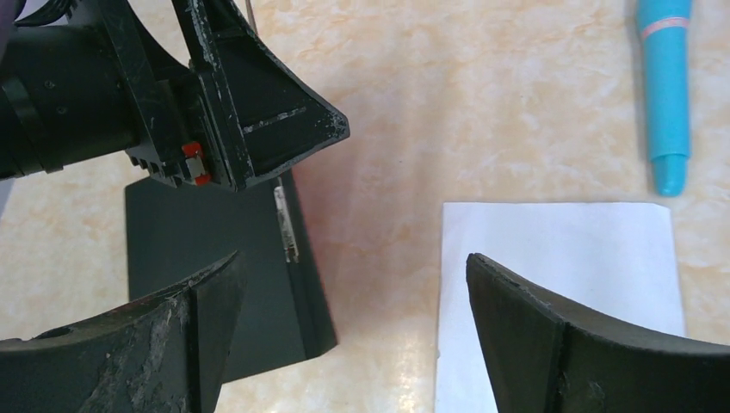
Q: Does the end effector have to travel left to line up with the pen at (670,77)?
A: No
Q: How far should you strafe to line up with the paper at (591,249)?
A: Right 8.8 inches
Q: depth from camera for the paper
A: Roughly 14.0 inches
Q: remaining gripper advance to the pen at (670,77)?
A: Roughly 9.6 inches
